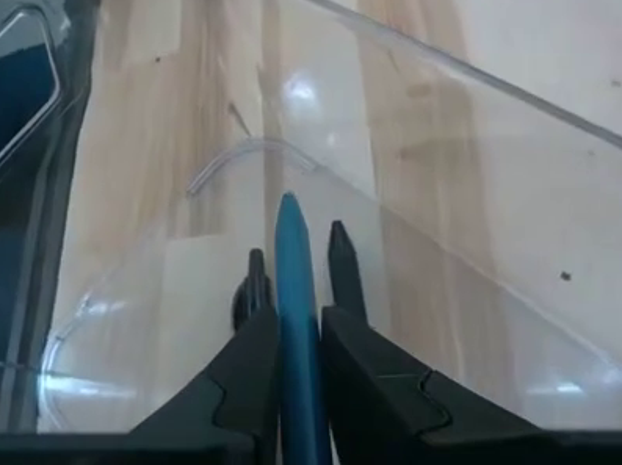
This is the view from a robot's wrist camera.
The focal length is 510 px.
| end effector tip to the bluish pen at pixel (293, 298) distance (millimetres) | 9 |
